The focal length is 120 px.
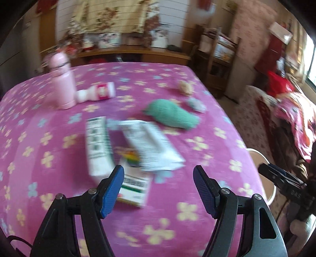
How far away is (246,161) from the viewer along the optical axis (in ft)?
0.856

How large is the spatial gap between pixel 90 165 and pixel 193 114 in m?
0.300

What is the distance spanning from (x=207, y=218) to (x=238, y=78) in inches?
67.32

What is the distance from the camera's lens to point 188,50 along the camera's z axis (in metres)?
1.347

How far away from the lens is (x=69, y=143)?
218 millimetres

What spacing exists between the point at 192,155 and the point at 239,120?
2.884ft

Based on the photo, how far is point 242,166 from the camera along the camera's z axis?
250 millimetres

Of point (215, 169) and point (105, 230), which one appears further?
point (215, 169)

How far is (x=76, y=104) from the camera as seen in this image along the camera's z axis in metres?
0.301

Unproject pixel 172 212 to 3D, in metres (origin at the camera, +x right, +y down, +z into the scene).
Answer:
(0.025, 0.126, 0.171)

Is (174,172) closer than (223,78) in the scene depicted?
Yes

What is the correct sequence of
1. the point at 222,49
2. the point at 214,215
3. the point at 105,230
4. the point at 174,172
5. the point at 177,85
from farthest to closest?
the point at 222,49
the point at 177,85
the point at 174,172
the point at 105,230
the point at 214,215

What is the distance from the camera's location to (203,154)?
258mm

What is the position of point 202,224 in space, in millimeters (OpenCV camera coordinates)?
(78, 154, 157)

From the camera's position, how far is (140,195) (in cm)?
15.9

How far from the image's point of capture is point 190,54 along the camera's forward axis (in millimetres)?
1361

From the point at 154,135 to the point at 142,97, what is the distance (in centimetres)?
18.9
